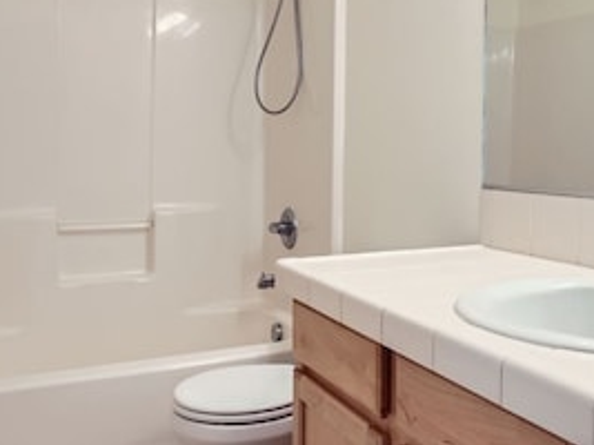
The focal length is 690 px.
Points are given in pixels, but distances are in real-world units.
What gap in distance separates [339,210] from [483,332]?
1.53 metres

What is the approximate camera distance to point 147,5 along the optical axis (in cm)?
302

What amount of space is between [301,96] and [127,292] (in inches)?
44.1

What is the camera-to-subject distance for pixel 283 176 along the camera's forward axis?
10.1 ft

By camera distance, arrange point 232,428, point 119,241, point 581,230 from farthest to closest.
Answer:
point 119,241, point 232,428, point 581,230

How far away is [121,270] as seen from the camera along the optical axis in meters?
3.12

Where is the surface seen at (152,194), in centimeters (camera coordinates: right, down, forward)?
(-62, -13, 314)

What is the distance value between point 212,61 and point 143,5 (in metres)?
0.38

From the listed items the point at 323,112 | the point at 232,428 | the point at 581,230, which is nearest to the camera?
the point at 581,230

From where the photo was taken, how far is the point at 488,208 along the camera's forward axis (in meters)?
1.80

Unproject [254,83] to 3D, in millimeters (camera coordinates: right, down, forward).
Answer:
(-193, -663, 3257)

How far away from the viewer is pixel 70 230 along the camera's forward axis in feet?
9.87

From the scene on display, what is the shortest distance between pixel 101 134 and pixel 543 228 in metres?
2.03

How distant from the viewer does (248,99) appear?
3269 mm

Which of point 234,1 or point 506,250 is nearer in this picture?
point 506,250

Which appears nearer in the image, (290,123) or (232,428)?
(232,428)

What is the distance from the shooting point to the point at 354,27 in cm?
242

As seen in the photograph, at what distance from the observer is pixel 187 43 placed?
3121 millimetres

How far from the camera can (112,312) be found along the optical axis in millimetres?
3087

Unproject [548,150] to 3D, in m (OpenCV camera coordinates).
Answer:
(0.61, -0.18, 1.62)

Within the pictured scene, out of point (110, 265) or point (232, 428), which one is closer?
point (232, 428)

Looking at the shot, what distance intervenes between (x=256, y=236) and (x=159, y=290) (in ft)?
1.63

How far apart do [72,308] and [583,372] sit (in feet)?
8.32
